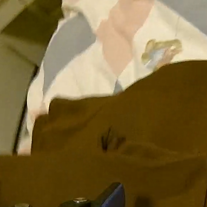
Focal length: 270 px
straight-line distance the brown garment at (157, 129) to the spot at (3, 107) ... 136.2 centimeters
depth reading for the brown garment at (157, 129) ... 23.9 centimeters
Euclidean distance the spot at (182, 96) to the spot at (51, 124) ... 17.7 centimeters
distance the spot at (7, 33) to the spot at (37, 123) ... 115.2 centimeters
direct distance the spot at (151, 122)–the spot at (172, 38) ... 12.5 centimeters
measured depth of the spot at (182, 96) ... 23.9 centimeters
